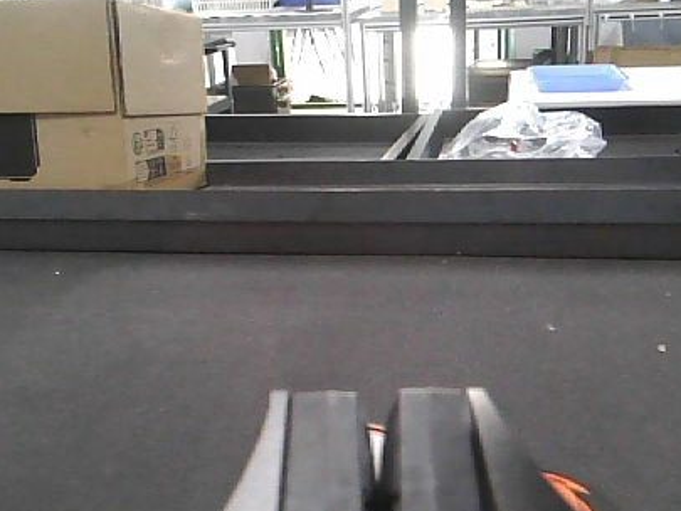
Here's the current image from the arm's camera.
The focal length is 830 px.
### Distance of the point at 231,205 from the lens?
Depth: 0.959 m.

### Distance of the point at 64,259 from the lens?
Depth: 0.997 m.

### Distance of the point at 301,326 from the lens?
Depth: 0.779 m.

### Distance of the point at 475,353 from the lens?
Depth: 0.704 m.

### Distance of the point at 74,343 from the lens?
Depth: 0.782 m.

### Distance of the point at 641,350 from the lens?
Depth: 0.690 m.

